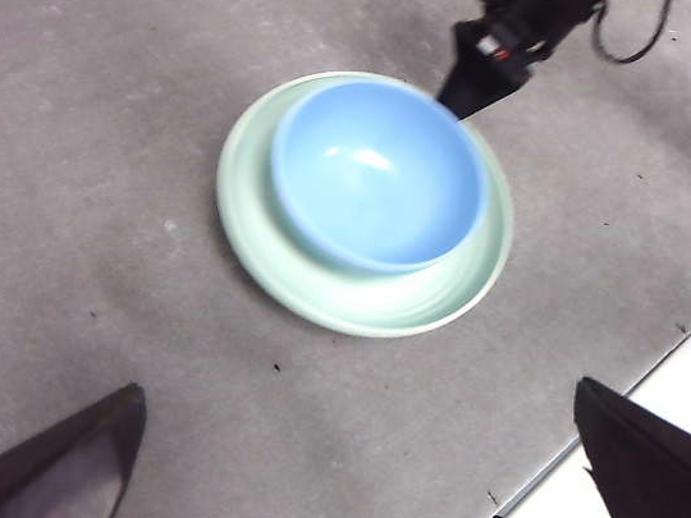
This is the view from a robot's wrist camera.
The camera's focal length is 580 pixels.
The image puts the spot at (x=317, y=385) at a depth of 15 inches.
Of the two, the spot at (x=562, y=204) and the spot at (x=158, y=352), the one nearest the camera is the spot at (x=158, y=352).
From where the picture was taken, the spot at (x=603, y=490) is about 4 inches away.
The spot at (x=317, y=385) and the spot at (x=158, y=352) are 4 inches apart.
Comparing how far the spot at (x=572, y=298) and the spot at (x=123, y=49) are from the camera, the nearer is the spot at (x=572, y=298).
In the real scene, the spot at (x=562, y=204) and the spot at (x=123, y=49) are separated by 16 inches, point to point.
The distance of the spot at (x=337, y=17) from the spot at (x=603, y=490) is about 23 inches.
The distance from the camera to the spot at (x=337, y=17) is 24 inches.
